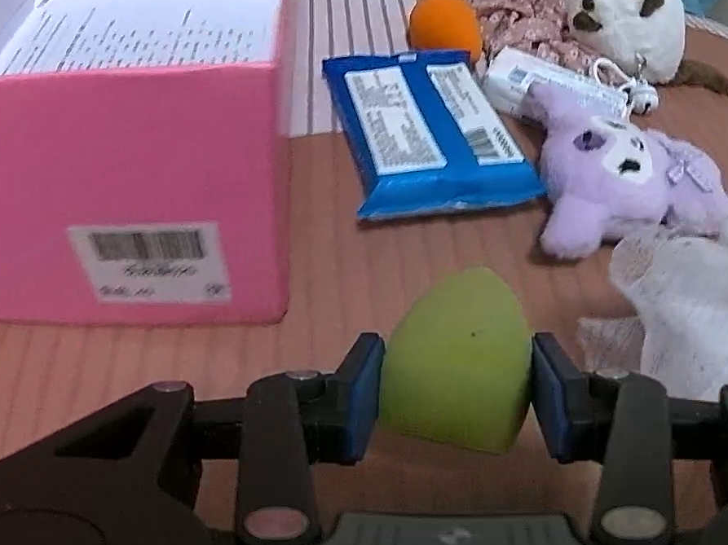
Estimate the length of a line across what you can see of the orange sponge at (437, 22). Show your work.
Actual size ≈ 4.3 cm
Opposite edges: (409, 16), (480, 31)
Apparent size = √((480 − 409)² + (31 − 16)²) = 73 px
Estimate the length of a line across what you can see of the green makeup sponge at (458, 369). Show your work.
Actual size ≈ 4.4 cm
Opposite edges: (442, 441), (482, 267)
Apparent size = √((482 − 442)² + (441 − 267)²) = 179 px
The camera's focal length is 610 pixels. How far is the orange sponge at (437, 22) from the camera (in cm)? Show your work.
Depth = focal length × actual size ÷ apparent size = 610 × 4.3 ÷ 73 = 35.9 cm
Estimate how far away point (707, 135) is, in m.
0.361
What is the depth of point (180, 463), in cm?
7.8
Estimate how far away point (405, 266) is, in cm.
24.4
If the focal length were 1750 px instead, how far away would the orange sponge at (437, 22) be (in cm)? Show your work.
Depth = focal length × actual size ÷ apparent size = 1750 × 4.3 ÷ 73 = 103.1 cm
